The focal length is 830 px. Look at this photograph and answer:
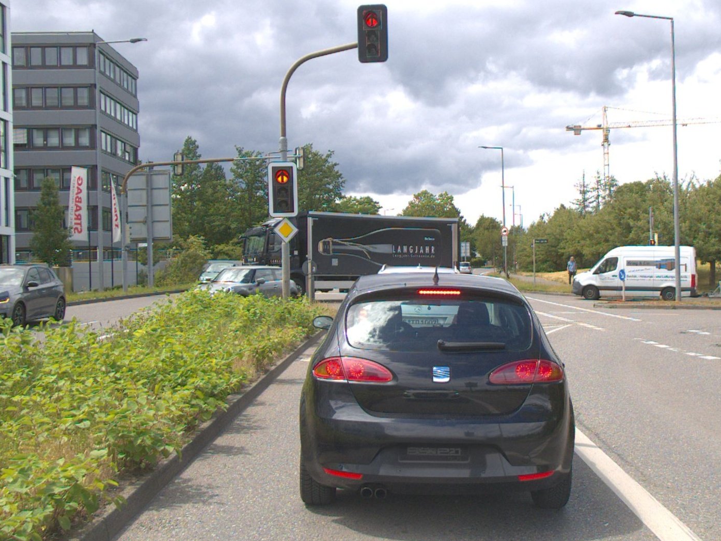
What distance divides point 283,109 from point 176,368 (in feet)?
37.5

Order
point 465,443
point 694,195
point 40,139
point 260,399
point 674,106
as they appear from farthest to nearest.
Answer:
point 40,139 → point 694,195 → point 674,106 → point 260,399 → point 465,443

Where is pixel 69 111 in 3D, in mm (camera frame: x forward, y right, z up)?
(73532, -25029, 13043)

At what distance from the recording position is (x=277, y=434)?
768 cm

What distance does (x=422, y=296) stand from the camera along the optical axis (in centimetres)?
493

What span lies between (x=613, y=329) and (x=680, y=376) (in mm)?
8468

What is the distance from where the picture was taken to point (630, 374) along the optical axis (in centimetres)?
1186

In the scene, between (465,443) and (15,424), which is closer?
(465,443)

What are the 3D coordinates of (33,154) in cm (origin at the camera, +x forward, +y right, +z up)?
(7344, -2807, 949)

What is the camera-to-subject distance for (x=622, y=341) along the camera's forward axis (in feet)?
56.3

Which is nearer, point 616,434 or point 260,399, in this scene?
point 616,434

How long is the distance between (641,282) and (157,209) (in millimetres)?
24132

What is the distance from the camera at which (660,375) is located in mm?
11618

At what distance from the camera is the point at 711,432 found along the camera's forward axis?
761 cm

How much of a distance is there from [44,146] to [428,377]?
2955 inches

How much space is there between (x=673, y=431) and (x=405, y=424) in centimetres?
416

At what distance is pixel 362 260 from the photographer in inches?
1358

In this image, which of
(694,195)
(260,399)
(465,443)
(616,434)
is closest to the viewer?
(465,443)

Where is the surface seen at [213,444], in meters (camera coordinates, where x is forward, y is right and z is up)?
(7.15, -1.24, -1.40)

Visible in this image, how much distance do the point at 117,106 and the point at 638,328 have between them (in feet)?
224

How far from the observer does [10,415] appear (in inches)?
244

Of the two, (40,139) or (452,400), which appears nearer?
(452,400)

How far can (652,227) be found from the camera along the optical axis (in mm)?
42109
